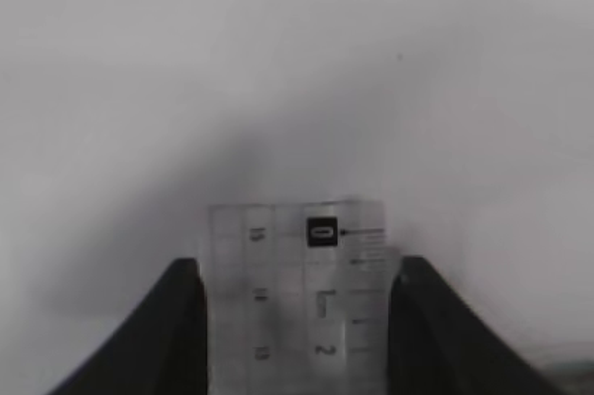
According to the camera on the gripper, do we move up or down to point at the ruler near x=300, y=346?
(A) up
(B) down

(B) down

